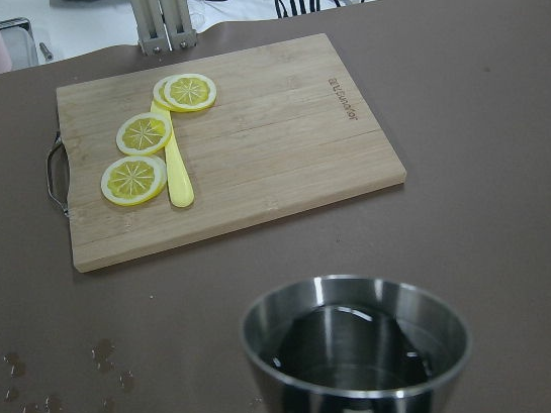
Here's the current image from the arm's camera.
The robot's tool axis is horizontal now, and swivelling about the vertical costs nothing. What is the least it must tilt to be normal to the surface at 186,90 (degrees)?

82°

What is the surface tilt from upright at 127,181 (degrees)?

89°

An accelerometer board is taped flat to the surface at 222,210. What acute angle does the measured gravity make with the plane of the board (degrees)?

89°

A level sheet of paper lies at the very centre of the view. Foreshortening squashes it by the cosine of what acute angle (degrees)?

33°

